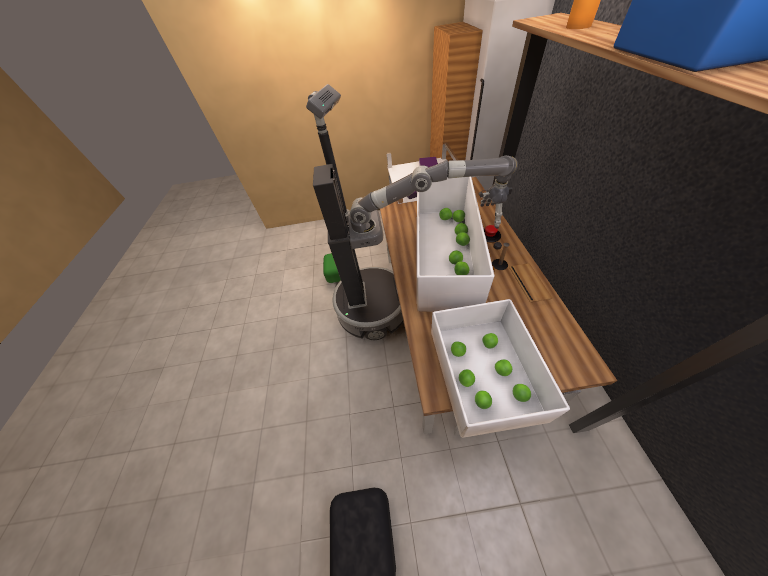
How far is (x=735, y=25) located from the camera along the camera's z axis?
0.661 meters

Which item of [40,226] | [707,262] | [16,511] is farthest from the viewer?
[40,226]

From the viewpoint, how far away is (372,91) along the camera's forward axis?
92.24 inches

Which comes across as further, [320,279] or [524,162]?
[320,279]

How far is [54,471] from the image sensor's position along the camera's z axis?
5.875ft

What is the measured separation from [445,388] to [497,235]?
3.437 ft

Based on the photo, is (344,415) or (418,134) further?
(418,134)

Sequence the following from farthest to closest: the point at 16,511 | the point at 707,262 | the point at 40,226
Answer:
the point at 40,226
the point at 16,511
the point at 707,262

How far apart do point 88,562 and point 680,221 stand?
11.245 ft

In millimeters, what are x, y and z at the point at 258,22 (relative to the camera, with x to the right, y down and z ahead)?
(-898, -1900, 1938)

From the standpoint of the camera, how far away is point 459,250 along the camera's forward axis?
1680 millimetres

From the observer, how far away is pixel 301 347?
7.193ft

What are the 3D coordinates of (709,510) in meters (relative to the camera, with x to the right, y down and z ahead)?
(1.506, 1.029, 1.253)

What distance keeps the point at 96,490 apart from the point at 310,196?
2815mm

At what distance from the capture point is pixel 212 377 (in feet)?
6.902

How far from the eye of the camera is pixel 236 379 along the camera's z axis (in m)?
2.073

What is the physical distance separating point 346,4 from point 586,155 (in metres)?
1.943

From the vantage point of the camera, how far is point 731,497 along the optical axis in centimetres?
115.7

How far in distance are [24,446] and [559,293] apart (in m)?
4.024

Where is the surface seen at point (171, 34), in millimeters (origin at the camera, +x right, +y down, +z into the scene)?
(-1512, -1803, 1926)

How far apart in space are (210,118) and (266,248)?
124.5 centimetres

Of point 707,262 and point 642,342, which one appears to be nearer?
point 707,262

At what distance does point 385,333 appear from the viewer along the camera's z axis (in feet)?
6.874
